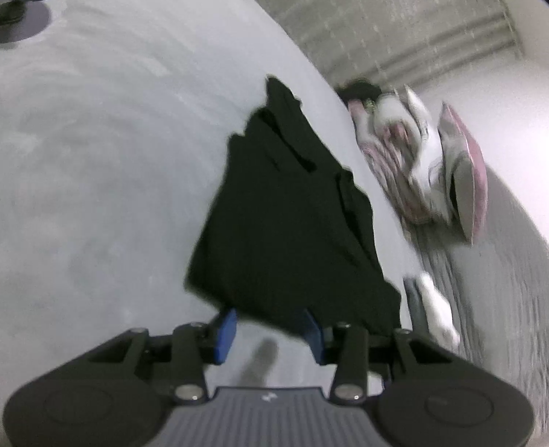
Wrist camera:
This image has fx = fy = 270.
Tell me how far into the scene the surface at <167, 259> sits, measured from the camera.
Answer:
13.1 cm
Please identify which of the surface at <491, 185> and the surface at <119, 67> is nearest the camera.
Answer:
the surface at <119, 67>
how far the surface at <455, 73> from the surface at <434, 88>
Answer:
29.7 cm
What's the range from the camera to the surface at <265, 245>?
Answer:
20.4 cm
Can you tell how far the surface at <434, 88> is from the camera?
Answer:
204.5 cm
